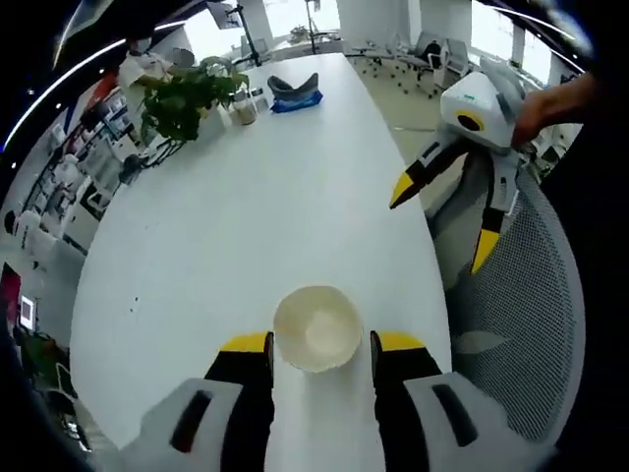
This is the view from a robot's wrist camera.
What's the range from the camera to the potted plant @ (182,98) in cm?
39 centimeters
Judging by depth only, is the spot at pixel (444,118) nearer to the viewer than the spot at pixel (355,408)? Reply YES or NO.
YES
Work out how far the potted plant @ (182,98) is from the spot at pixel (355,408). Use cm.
77 centimeters
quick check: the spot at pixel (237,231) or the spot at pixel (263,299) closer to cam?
The spot at pixel (263,299)
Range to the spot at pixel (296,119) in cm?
56 centimeters
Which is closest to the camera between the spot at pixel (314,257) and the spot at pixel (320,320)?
The spot at pixel (320,320)
